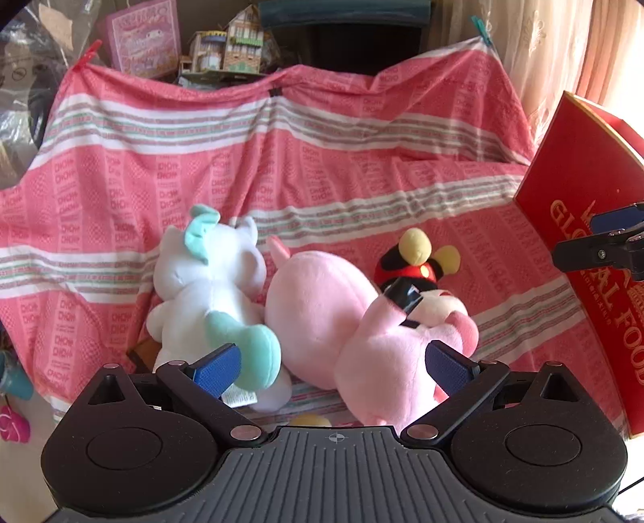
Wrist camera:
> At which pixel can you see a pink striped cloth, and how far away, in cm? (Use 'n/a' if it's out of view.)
(362, 169), 55cm
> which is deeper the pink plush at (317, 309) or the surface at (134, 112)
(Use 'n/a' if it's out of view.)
The surface at (134, 112).
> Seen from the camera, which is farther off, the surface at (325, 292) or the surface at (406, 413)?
The surface at (325, 292).
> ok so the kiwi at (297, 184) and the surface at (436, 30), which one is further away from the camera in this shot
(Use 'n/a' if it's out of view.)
n/a
